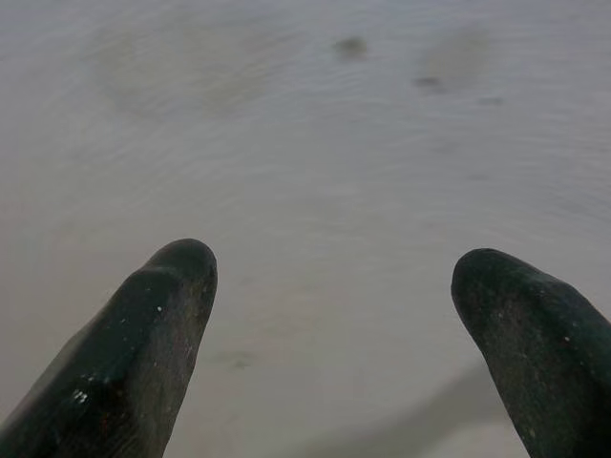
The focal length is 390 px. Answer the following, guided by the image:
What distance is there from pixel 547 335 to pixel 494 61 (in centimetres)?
12.4

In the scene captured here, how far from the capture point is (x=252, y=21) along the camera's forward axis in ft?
0.49

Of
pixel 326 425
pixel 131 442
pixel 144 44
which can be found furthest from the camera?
pixel 326 425

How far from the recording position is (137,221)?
0.627 ft

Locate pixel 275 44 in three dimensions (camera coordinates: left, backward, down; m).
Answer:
(0.014, -0.152, -0.072)

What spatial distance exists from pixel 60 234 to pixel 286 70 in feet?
0.46

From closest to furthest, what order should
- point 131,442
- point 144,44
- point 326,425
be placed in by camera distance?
1. point 131,442
2. point 144,44
3. point 326,425

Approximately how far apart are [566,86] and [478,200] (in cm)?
5.7

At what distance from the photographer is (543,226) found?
0.625 feet

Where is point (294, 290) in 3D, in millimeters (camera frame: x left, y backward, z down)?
(10, -213, 34)

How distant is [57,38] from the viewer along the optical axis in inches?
5.89

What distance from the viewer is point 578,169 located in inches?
6.90

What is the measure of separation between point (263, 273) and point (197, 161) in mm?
68

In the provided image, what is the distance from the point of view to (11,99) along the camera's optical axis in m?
0.16

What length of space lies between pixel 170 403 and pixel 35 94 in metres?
0.15

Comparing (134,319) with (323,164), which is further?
(323,164)

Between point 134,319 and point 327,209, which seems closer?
point 134,319

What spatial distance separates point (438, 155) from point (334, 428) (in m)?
0.21

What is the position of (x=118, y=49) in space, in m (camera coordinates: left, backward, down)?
(0.076, -0.152, -0.070)

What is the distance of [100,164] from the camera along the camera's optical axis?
6.94 inches

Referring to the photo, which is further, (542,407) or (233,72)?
(233,72)

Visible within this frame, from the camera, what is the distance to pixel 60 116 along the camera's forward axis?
0.17 m

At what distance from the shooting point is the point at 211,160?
176 millimetres
